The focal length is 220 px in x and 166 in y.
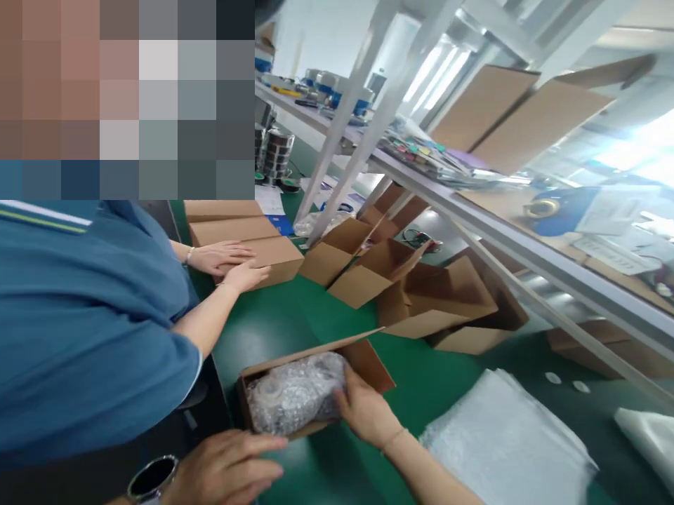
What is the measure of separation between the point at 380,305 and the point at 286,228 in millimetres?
526

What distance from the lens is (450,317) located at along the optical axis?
0.58 meters

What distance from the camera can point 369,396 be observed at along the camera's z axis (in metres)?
0.34

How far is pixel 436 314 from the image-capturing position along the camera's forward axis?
572 mm

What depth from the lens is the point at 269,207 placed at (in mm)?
974

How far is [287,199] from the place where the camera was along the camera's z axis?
1088mm

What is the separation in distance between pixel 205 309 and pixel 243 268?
13.4cm

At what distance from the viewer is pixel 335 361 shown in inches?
16.91

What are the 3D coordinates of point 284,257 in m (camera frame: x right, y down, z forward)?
(-0.140, 0.016, 0.569)

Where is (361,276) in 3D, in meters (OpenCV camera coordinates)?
(0.061, 0.082, 0.577)

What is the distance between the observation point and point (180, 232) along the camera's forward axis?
2.221ft

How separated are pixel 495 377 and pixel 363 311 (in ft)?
1.38

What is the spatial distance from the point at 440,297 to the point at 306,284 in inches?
15.78

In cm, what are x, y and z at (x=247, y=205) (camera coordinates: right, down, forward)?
(-28.1, -19.5, 66.1)

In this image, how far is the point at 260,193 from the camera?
106.2 cm

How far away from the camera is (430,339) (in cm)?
68.9
